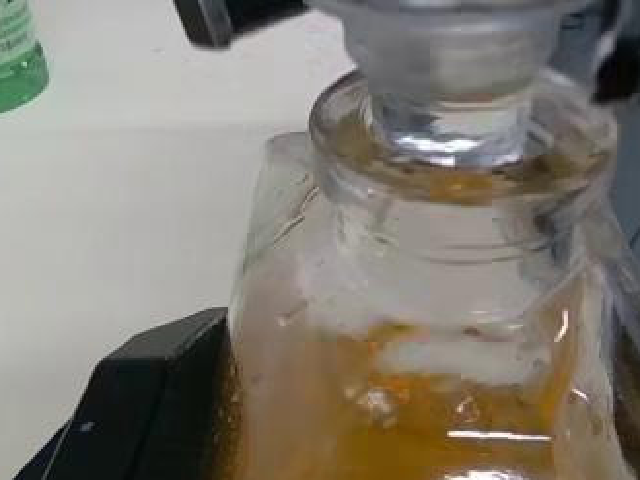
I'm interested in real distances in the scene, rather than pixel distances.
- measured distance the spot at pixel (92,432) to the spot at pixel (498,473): 0.037 m
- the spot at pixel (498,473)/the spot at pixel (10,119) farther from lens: the spot at pixel (10,119)
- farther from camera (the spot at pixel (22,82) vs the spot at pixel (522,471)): the spot at pixel (22,82)
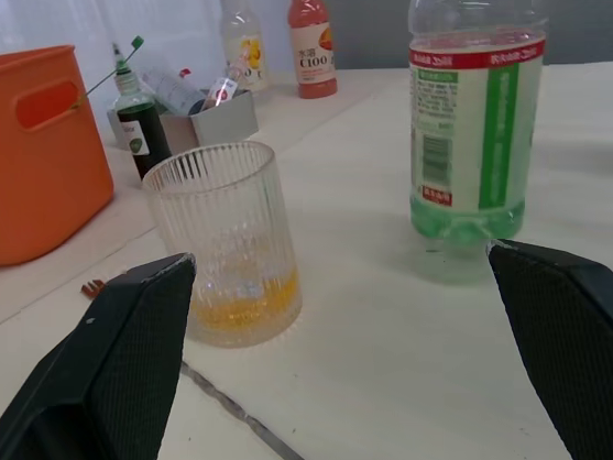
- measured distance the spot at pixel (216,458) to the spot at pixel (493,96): 0.202 m
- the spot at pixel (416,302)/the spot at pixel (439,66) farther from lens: the spot at pixel (416,302)
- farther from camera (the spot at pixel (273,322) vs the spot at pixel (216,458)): the spot at pixel (273,322)
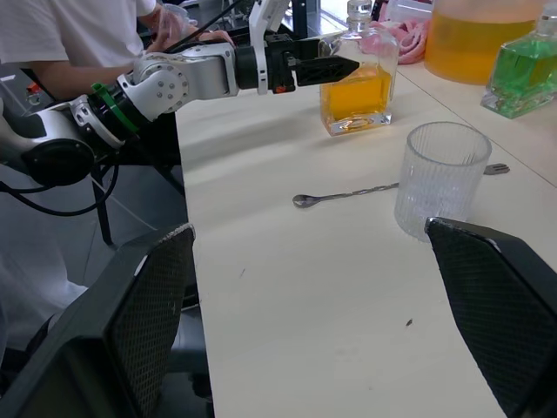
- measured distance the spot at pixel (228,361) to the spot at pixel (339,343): 0.089 m
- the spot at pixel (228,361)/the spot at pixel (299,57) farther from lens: the spot at pixel (299,57)
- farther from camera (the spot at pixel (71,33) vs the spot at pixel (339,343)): the spot at pixel (71,33)
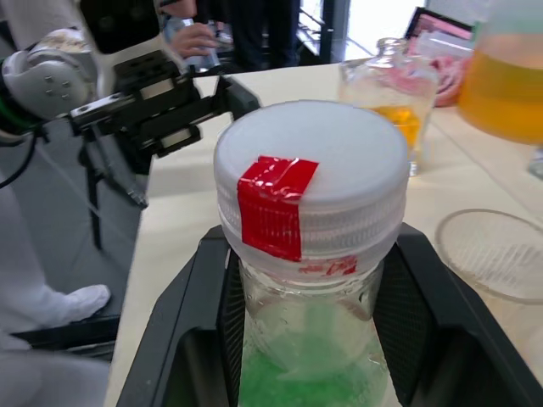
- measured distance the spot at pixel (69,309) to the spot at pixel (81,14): 1.003 m
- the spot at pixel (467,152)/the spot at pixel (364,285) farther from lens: the spot at pixel (467,152)
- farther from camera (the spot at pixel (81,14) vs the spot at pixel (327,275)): the spot at pixel (81,14)
